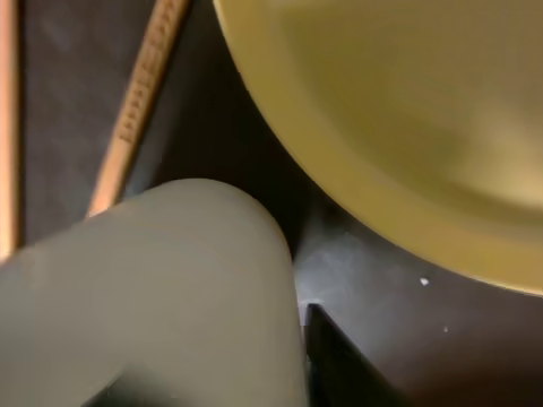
By my estimate, the surface at x=503, y=317 is 121 millimetres from the camera.
The distance between the camera and the yellow plate seen at x=433, y=113 comes out to 103 millimetres.
From the lens, the surface at x=189, y=362 is about 65 millimetres away.
The camera depth at the surface at x=363, y=349 is 132 millimetres.
Checking the surface at x=354, y=377 against the chopsticks seen at x=140, y=107, the farther from the camera turns out to be the chopsticks seen at x=140, y=107.
From the yellow plate seen at x=433, y=113 to the chopsticks seen at x=140, y=107 it is 85 millimetres.
Along the camera's viewing axis, the surface at x=485, y=200 is 107 millimetres out.
